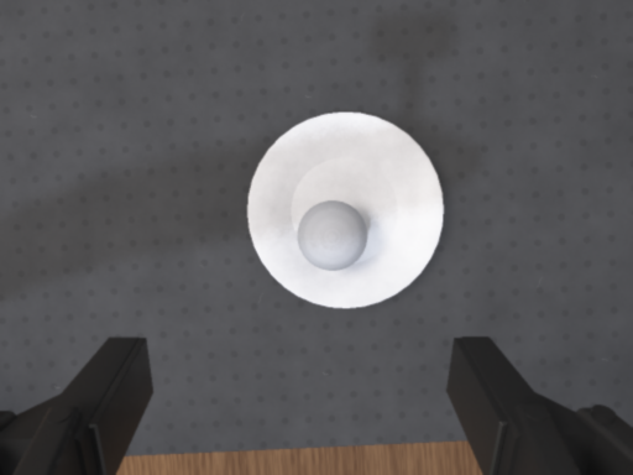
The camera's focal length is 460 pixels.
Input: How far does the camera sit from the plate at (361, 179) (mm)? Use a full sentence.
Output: The plate at (361, 179) sits 469 millimeters from the camera.
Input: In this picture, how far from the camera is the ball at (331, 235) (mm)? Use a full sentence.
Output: The ball at (331, 235) appears at a camera distance of 404 millimeters.
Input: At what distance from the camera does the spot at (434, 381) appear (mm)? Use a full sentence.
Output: Looking through the camera, the spot at (434, 381) is about 480 millimeters away.
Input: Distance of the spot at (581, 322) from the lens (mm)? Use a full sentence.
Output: From where the picture was taken, the spot at (581, 322) is about 472 millimeters away.
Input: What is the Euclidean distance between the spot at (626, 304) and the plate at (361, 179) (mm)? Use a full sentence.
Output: Going straight from the spot at (626, 304) to the plate at (361, 179) covers 299 millimeters.
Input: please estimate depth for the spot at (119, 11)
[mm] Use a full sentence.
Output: From the viewpoint of this photo, the spot at (119, 11) is 474 millimeters away.
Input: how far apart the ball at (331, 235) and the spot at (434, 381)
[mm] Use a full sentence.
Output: Between the ball at (331, 235) and the spot at (434, 381), the distance is 202 millimeters.
